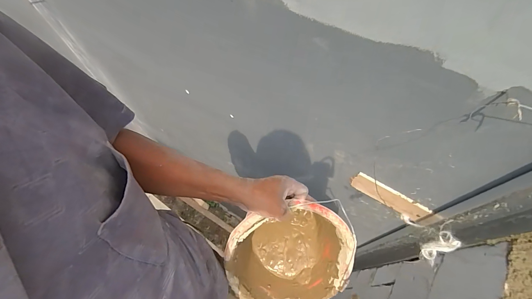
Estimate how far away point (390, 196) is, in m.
0.627
